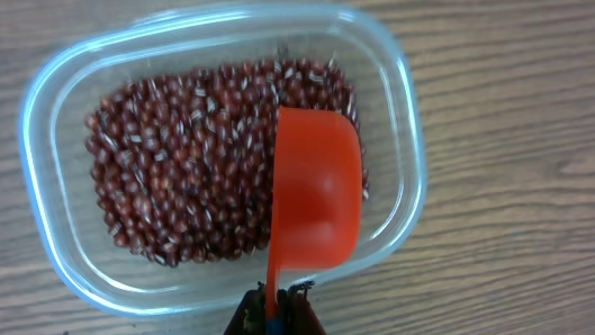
Guess how far pixel (218, 150) is from the lens.
(A) 16.7 cm
(B) 29.4 cm
(A) 16.7 cm
What's the depth of pixel (273, 103) in this frame?
(A) 5.7 cm
(B) 10.1 cm
(C) 3.2 cm
(D) 17.8 cm
(D) 17.8 cm
Need depth of pixel (429, 136) from the camera.
(A) 23.9 cm
(B) 34.7 cm
(A) 23.9 cm
distance camera pixel (499, 81)
(A) 5.5 cm
(B) 11.7 cm
(C) 24.6 cm
(D) 51.7 cm
(C) 24.6 cm
